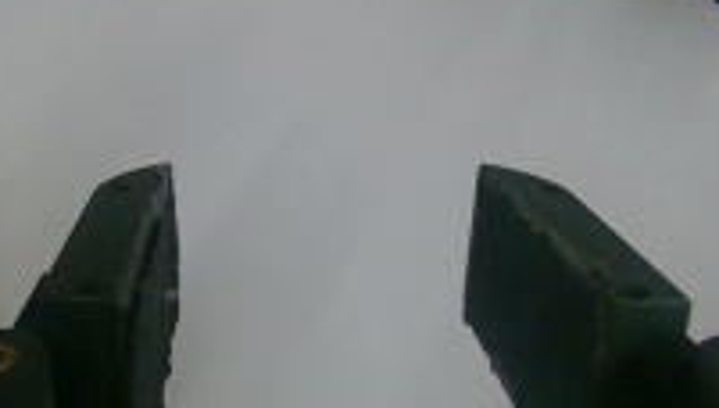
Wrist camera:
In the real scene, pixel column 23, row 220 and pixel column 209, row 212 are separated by 5.8 cm, point to point.
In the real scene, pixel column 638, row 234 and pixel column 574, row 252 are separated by 20.3 cm, point to point.
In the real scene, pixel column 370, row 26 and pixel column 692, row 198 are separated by 12.8 cm, point to point.
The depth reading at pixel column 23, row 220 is 23.2 cm.
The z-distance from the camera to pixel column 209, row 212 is 24.6 cm.
